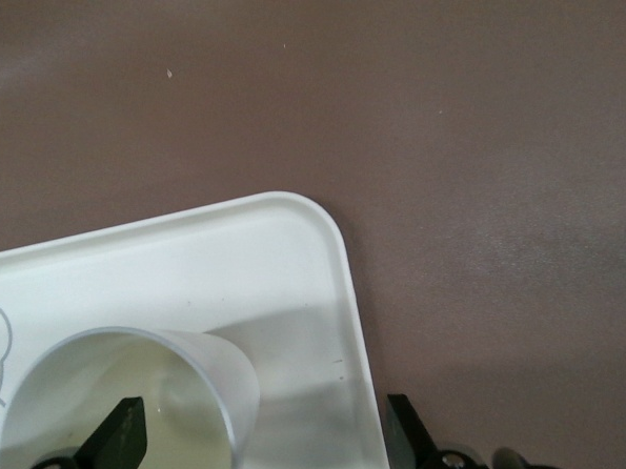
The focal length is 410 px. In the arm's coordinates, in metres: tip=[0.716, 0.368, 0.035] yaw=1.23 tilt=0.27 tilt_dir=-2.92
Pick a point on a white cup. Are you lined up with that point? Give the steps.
White cup: pixel (192, 409)
Going straight down, the gripper lands at: (279, 384)
Offset right in the picture ≈ -0.044 m
Offset up in the picture ≈ -0.013 m
Picture right, in the arm's axes = (cos(yaw), sin(yaw)) = (cos(1.23), sin(1.23)) = (0.334, 0.942)
Picture up, in the arm's axes = (-sin(yaw), cos(yaw)) = (-0.942, 0.334)
Move = offset right × picture right + offset up × picture up = -0.044 × (0.334, 0.942) + (-0.013) × (-0.942, 0.334) = (-0.002, -0.046) m
Goal = tip + move = (0.716, 0.368) + (-0.002, -0.046) = (0.714, 0.322) m
Length of the move = √((-0.002)² + (-0.046)²) = 0.046 m
Lined up (within 0.02 m)? 0.046 ≥ 0.02, so no
